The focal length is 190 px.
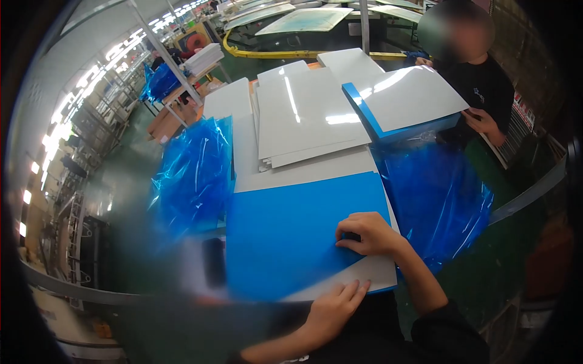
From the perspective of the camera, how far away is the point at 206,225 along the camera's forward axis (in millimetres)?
394

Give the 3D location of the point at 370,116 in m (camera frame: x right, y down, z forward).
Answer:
(0.213, -0.196, 0.470)

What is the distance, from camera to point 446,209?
343 millimetres

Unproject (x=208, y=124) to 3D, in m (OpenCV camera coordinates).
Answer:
(-0.276, -0.196, 0.528)

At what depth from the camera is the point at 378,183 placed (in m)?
0.396

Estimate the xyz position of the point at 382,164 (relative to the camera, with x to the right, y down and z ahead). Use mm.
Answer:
(213, -50, 419)

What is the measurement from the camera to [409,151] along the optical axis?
43.1cm

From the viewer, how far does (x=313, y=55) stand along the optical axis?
996 mm

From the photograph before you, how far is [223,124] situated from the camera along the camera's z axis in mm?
550

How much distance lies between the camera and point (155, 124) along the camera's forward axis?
2338 millimetres

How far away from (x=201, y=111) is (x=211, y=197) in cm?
71.4

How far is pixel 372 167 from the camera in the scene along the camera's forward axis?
1.352 feet

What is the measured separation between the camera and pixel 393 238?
11.63 inches
